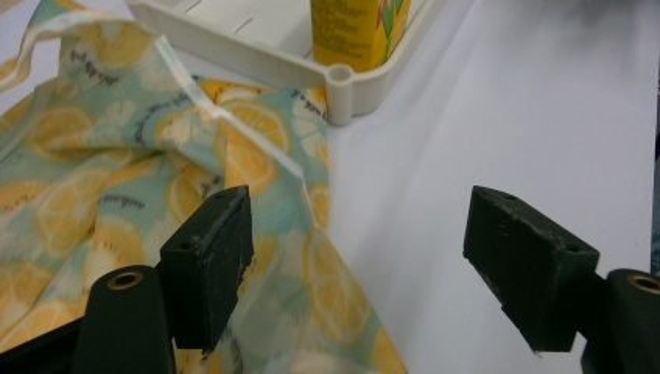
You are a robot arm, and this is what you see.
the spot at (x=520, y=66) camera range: 239 millimeters
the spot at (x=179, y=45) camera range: 250 millimeters
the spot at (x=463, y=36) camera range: 257 millimeters
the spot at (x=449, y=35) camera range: 258 millimeters
